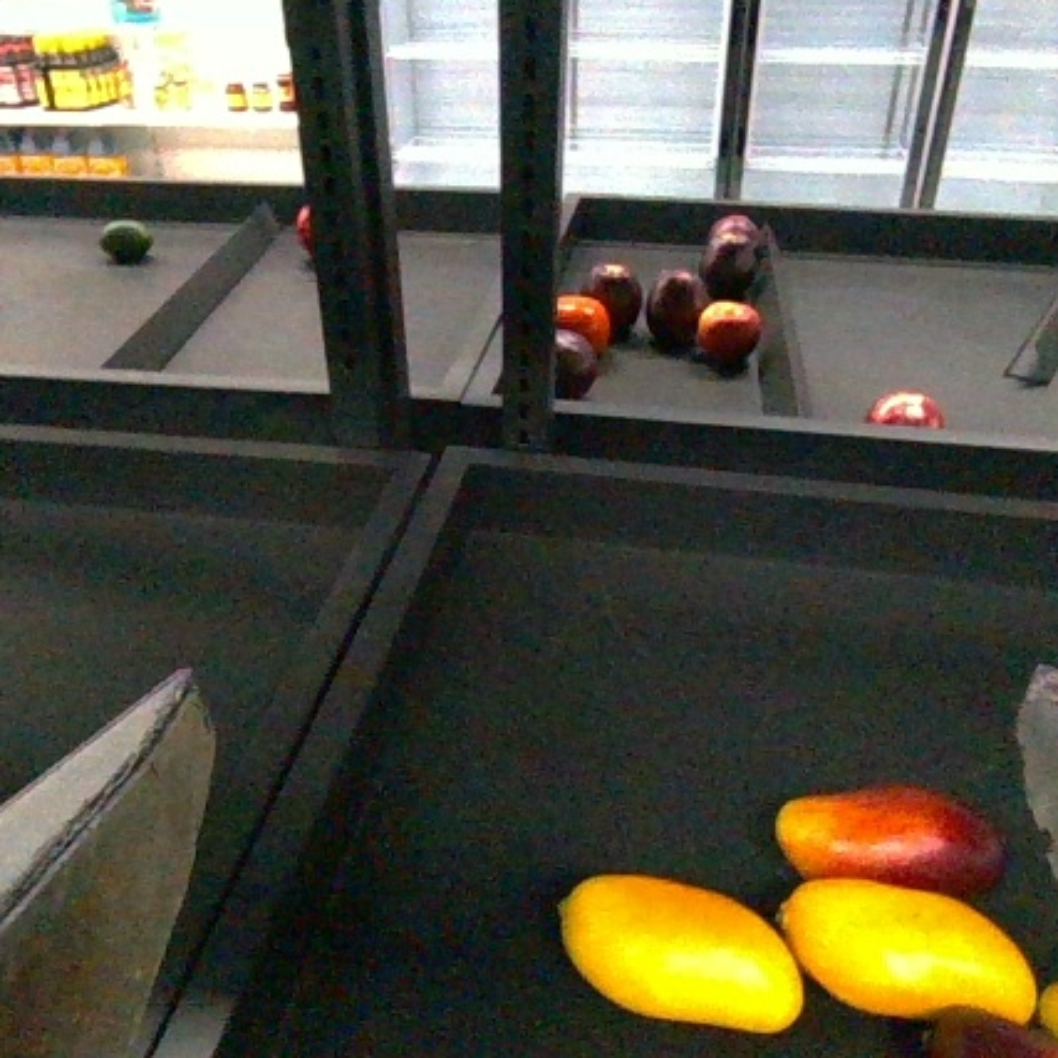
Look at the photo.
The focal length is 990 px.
How long is the mango at (910, 836) at its longest point? I need it in inches. roughly 4.8 inches
If I'm looking through this camera, how far away is the small yellow fruit at (677, 952)? I need it in inches. roughly 18.9 inches
i need the depth for the mango at (910, 836)
I need it in inches. roughly 21.0 inches
